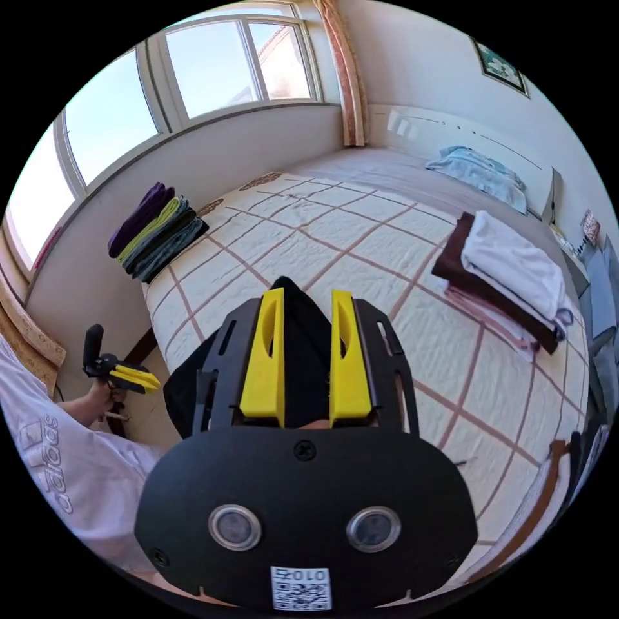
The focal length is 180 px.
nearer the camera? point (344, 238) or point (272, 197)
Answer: point (344, 238)
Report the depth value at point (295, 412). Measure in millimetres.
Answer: Around 247 mm.
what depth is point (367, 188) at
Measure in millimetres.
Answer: 659 mm.
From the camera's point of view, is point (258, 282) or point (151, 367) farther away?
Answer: Point (151, 367), I'd say.
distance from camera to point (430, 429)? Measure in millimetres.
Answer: About 206 mm.
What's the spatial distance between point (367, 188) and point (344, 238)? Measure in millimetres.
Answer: It comes to 429 mm.
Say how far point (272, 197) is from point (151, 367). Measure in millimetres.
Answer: It's about 1467 mm.
